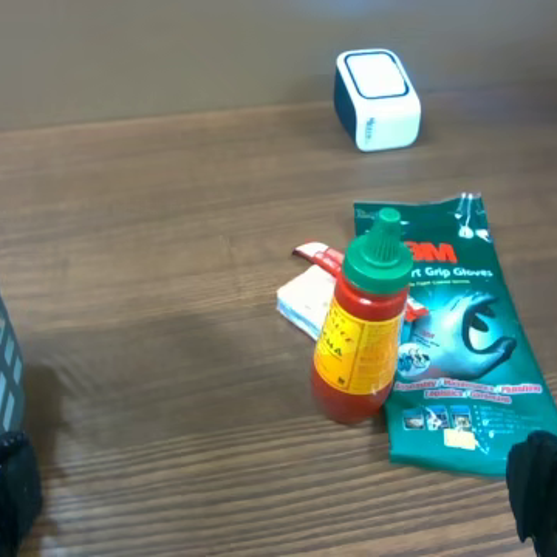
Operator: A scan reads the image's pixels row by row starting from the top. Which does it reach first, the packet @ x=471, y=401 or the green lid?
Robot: the green lid
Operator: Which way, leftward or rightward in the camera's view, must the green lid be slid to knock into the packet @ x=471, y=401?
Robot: rightward
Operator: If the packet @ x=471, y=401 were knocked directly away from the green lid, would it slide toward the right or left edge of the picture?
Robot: right
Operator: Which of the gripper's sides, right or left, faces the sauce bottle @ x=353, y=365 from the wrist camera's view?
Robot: right
